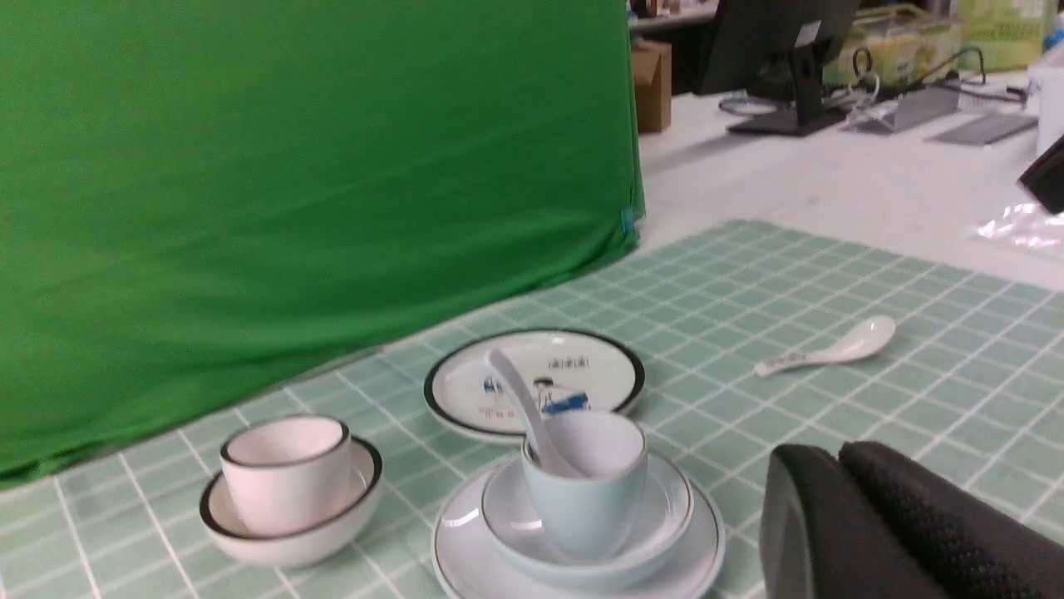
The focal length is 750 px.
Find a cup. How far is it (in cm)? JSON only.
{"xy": [585, 506], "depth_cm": 41.8}
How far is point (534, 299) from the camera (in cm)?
85.7
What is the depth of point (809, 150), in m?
1.36
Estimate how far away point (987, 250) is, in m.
0.88
